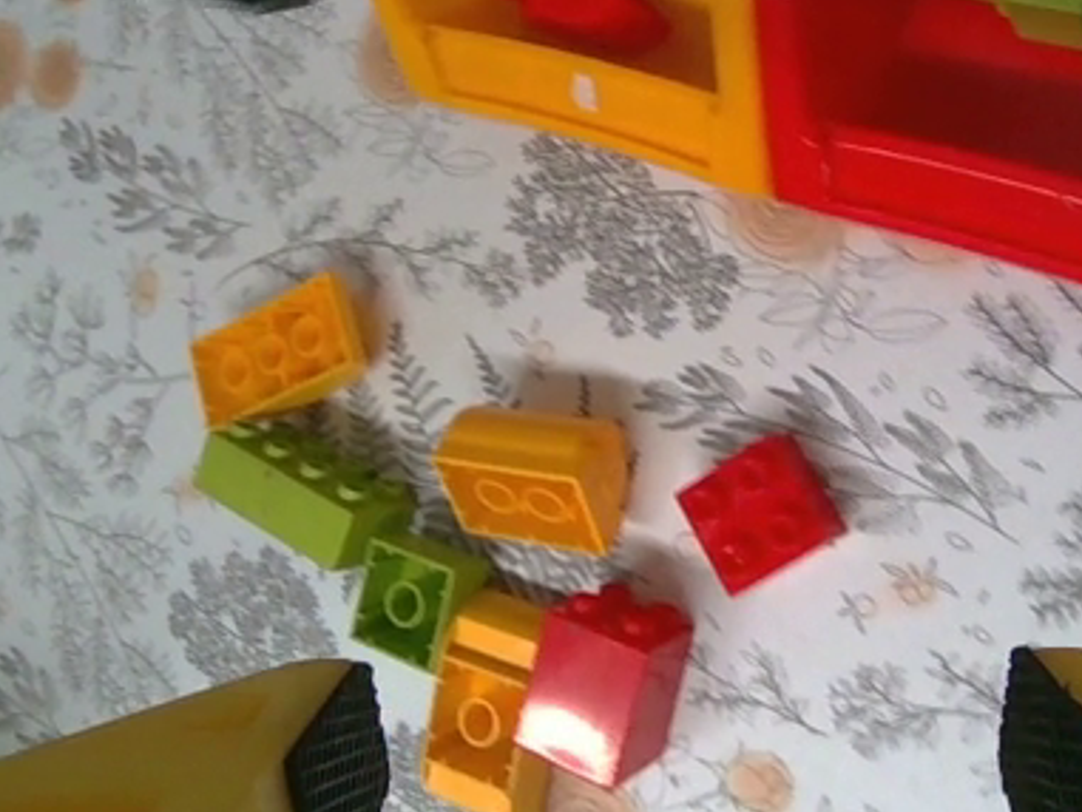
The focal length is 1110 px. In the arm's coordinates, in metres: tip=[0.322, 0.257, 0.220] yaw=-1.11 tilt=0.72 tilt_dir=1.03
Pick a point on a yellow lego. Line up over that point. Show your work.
Yellow lego: at (535, 481)
Going straight down, the gripper lands at: (1029, 531)
Error right in the picture: about -0.124 m
Error up in the picture: about 0.014 m
Picture right, in the arm's axes = (cos(yaw), sin(yaw)) = (cos(-1.11), sin(-1.11)) = (0.445, -0.896)
Picture up, in the arm's axes = (-sin(yaw), cos(yaw)) = (0.896, 0.445)
Move = error right * picture right + error up * picture up = -0.124 * (0.445, -0.896) + 0.014 * (0.896, 0.445) = (-0.043, 0.117) m
Goal = tip + move = (0.322, 0.257) + (-0.043, 0.117) = (0.279, 0.374) m
Length of the move = sqrt((-0.043)^2 + 0.117^2) = 0.125 m
Lined up before the move (within 0.02 m)? 0.125 >= 0.02, so no
